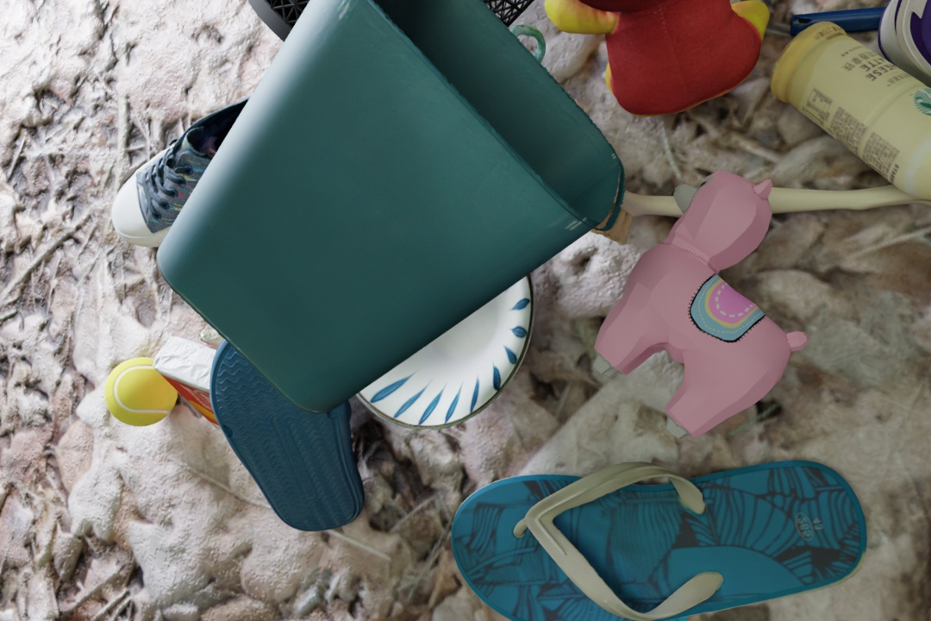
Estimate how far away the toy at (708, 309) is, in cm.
49.8
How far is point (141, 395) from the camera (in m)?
0.72
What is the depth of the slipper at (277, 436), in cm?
64.0
